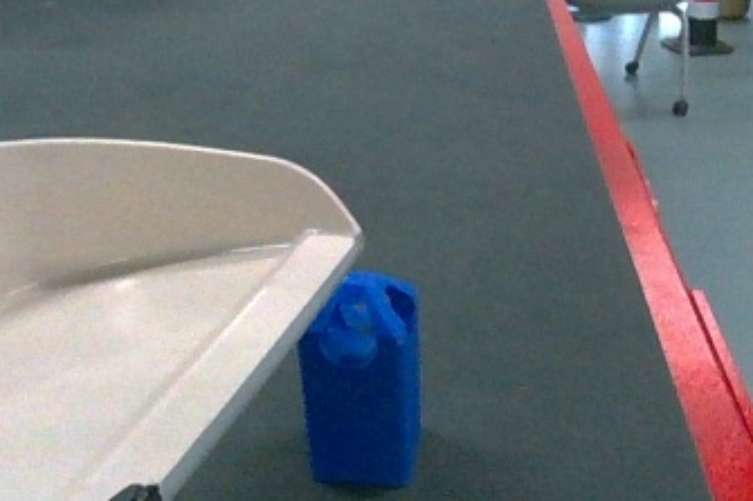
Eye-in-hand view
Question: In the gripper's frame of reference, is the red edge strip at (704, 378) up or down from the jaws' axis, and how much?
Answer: It's 22.1 centimetres down.

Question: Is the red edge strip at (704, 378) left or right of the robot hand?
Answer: My answer: right.

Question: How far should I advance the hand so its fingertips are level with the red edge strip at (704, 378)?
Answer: About 32.6 centimetres.

